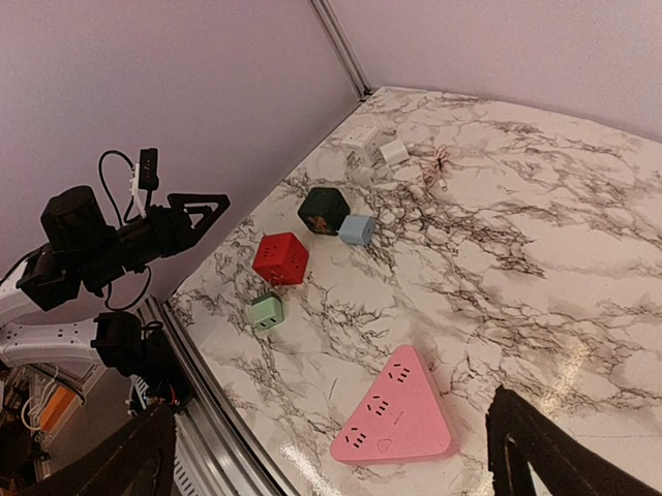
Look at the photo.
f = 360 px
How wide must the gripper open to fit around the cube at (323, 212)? roughly 6.9 cm
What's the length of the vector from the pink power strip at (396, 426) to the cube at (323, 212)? roughly 32.7 cm
